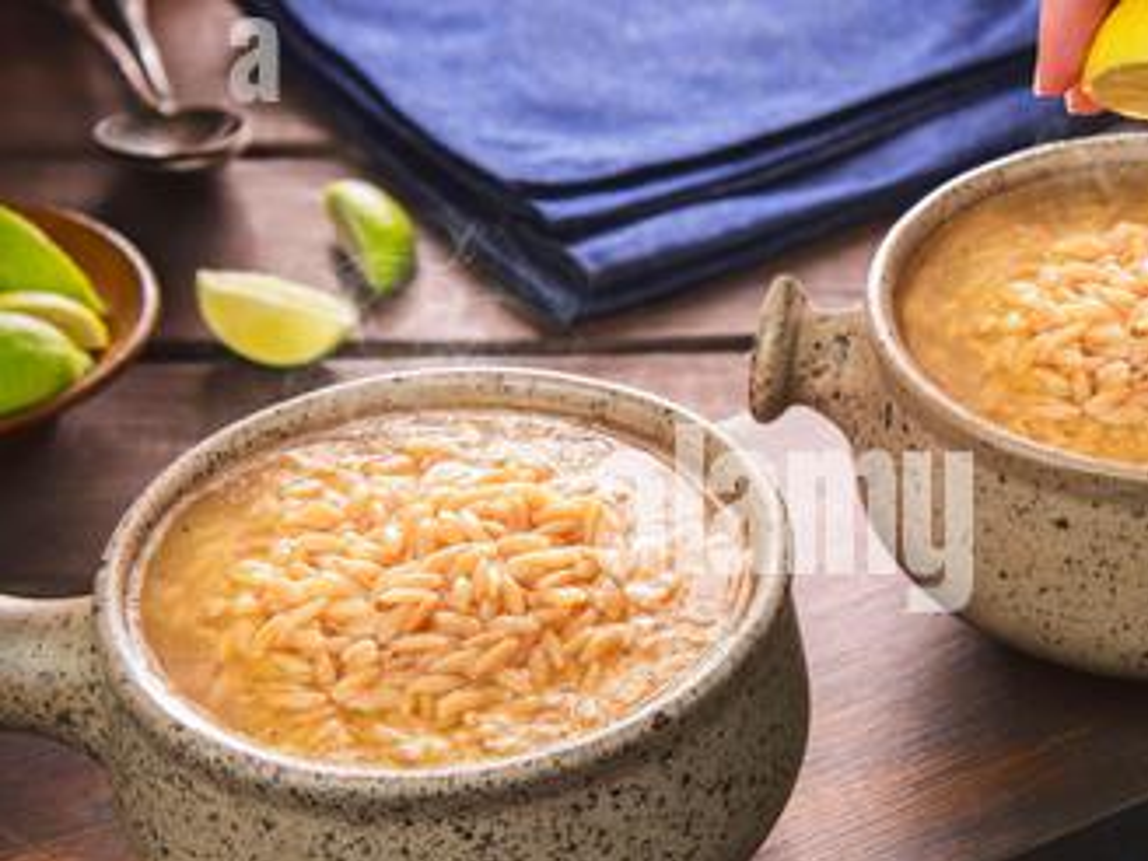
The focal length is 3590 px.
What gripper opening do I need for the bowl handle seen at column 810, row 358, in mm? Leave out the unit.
29
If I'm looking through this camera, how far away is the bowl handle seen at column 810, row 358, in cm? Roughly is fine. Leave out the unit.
76
